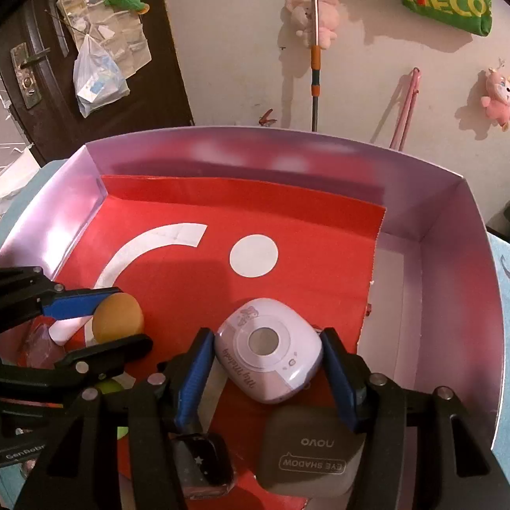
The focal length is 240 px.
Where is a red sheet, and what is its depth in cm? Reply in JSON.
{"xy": [172, 275], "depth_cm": 15.7}
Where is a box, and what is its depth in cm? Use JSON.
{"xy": [458, 275], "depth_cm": 9.5}
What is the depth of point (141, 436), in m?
0.048
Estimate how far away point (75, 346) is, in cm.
13.2
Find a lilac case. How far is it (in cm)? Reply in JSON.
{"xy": [268, 349], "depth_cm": 10.2}
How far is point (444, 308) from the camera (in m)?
0.104
